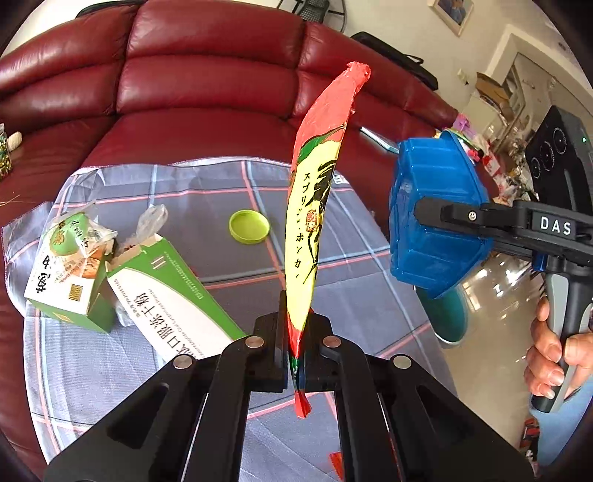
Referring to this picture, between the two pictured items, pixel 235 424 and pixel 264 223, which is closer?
pixel 235 424

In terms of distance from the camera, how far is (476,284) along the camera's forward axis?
4.372ft

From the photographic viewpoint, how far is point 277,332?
0.279 ft

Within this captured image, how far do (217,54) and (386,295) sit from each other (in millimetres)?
941

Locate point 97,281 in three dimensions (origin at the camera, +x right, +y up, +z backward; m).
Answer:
(-0.175, -0.036, -0.150)

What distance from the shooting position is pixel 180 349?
16.0 cm

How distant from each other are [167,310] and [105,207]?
8.96 inches

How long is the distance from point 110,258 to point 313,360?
0.691 ft

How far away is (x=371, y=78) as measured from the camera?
0.887m

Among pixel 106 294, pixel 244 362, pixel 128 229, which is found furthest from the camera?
pixel 128 229

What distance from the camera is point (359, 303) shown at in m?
0.303

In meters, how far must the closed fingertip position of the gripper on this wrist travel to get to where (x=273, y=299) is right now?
0.144

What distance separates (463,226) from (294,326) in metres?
0.120

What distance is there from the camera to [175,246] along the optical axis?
0.876 feet

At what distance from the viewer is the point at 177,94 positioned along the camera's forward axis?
2.003 ft

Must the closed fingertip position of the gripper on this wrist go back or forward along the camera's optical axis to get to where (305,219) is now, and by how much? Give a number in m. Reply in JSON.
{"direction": "back", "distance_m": 0.050}

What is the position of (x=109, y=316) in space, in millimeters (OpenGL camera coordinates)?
(-182, -76, -166)

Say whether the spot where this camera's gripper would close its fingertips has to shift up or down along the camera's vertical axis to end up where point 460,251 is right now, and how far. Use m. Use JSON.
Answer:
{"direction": "up", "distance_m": 0.027}

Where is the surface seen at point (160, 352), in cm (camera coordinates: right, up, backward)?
(-10.5, -9.0, -14.7)

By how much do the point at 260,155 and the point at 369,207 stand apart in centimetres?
32.9

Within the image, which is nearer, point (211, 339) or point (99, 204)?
point (211, 339)

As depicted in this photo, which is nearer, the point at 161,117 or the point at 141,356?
the point at 141,356

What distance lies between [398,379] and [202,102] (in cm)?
89.0

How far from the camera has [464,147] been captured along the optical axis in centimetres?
111.8

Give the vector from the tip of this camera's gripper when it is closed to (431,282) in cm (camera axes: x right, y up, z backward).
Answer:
(12.4, -0.1, -4.1)

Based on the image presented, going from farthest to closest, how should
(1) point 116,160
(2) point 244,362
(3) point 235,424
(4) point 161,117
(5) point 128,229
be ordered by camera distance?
(4) point 161,117 > (1) point 116,160 > (5) point 128,229 > (2) point 244,362 > (3) point 235,424

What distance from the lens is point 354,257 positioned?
35.4 cm
